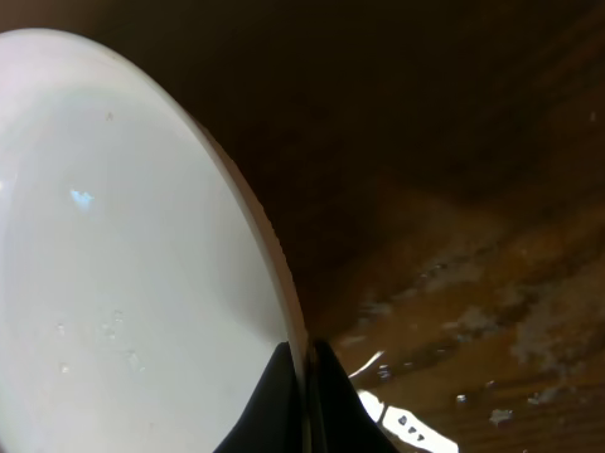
Between the point at (197, 368) and the point at (339, 24), the one closer to the camera is the point at (197, 368).
The point at (311, 307) is at a depth of sixteen centimetres.
In camera coordinates, the point at (555, 373) has a depth of thirteen centimetres.
The actual distance between the point at (222, 315) and the point at (197, 368) is close to two centimetres.
The estimated depth of the point at (222, 315) from the camera is eleven centimetres.
In camera coordinates, the point at (160, 418) has a depth of thirteen centimetres.
